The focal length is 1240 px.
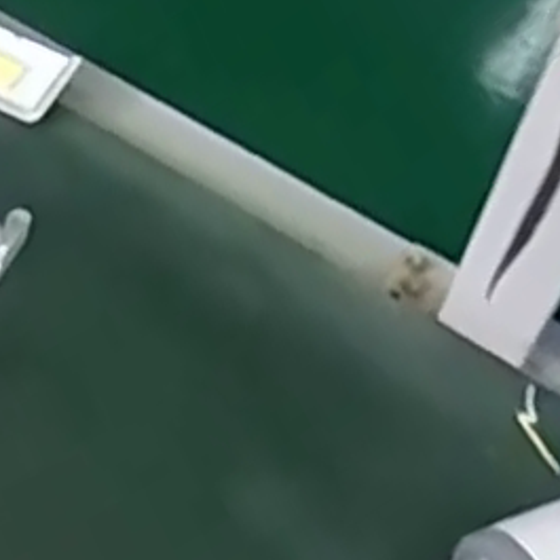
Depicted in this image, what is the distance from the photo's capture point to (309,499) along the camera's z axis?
1.609 ft

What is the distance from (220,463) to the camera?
48.9 centimetres

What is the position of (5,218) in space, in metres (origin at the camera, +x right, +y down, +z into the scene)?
(-0.123, -0.027, 0.545)

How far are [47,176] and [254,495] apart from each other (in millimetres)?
183

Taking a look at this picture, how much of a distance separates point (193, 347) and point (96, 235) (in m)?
0.075

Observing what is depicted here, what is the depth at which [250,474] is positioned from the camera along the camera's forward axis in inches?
19.28

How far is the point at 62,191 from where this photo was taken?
0.564 meters

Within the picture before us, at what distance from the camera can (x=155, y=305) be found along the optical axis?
0.522 metres

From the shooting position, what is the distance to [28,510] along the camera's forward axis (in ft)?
1.562

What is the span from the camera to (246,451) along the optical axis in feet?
1.618

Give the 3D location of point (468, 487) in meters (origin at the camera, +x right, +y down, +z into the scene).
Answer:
(0.073, 0.081, 0.507)

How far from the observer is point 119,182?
0.567 meters

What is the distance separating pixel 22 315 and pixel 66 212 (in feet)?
0.190

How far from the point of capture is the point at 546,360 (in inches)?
21.56

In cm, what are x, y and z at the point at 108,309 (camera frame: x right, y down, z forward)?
(-7.3, 1.3, 52.4)

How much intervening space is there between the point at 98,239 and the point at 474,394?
0.174 metres

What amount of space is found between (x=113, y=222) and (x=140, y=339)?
0.065 meters

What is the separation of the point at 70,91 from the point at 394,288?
182 millimetres
